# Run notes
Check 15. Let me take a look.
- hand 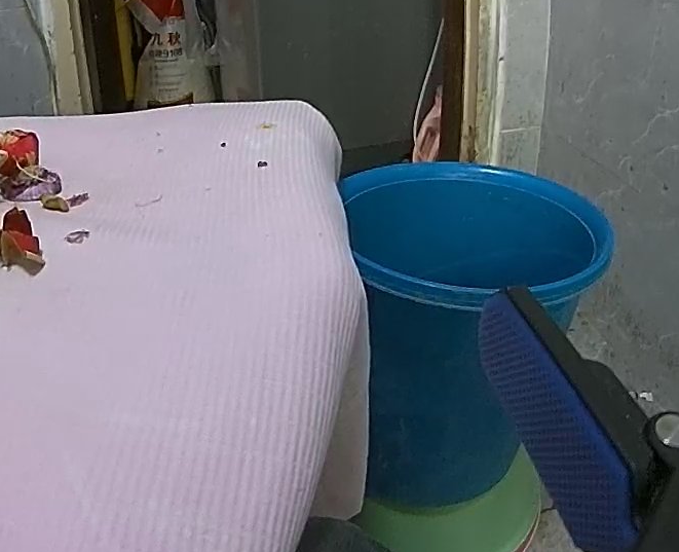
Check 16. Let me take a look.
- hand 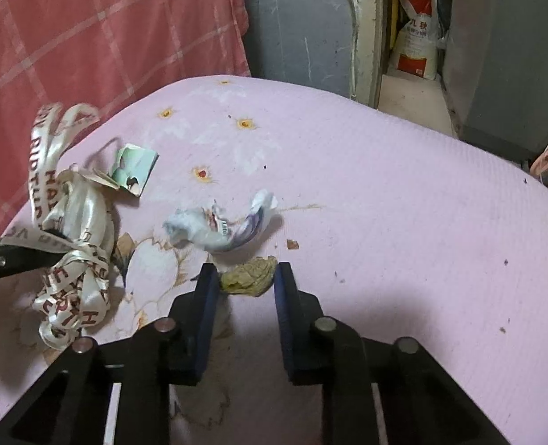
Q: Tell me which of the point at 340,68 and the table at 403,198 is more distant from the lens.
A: The point at 340,68
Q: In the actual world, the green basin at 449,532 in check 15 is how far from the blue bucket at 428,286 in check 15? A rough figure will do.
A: Approx. 33cm
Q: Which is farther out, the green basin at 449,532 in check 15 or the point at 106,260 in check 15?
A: The green basin at 449,532 in check 15
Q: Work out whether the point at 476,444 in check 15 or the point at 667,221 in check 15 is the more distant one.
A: The point at 667,221 in check 15
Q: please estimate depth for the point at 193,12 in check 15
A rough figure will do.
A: Approx. 170cm
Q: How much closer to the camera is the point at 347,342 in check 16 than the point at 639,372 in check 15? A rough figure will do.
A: 87cm
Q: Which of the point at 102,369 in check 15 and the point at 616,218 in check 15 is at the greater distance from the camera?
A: The point at 616,218 in check 15
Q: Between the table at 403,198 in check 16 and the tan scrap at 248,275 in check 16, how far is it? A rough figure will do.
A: Approx. 9cm
